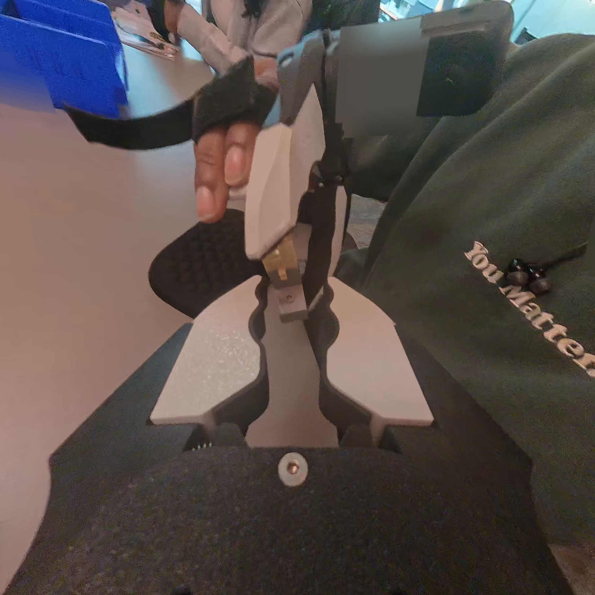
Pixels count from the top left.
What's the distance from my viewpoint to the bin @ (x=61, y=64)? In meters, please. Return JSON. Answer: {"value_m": 0.359}
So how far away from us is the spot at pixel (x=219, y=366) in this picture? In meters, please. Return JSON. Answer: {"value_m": 0.075}
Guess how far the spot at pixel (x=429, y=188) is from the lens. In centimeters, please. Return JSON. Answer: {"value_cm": 28.7}
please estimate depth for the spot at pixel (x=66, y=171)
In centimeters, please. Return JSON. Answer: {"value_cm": 33.7}
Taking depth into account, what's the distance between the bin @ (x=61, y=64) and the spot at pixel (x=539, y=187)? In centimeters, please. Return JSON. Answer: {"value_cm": 61.5}
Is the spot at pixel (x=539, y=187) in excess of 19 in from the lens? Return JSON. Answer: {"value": false}
